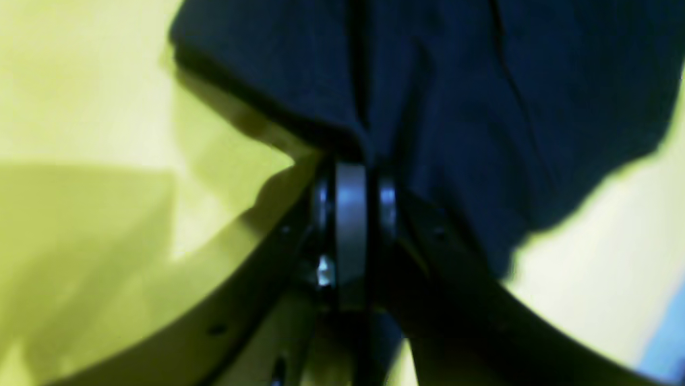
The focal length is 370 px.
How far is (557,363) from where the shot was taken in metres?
0.048

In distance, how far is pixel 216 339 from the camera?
54 millimetres

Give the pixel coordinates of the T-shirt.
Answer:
(532, 84)

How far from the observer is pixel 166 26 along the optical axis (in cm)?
9.7

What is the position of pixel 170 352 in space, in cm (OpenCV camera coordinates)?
(-2.3, 2.1, 5.1)

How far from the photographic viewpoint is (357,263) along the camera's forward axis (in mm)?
96

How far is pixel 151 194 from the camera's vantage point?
10.2 cm

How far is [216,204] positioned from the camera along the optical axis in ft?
0.365

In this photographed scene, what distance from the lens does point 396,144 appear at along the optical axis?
0.140 meters

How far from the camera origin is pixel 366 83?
128 mm
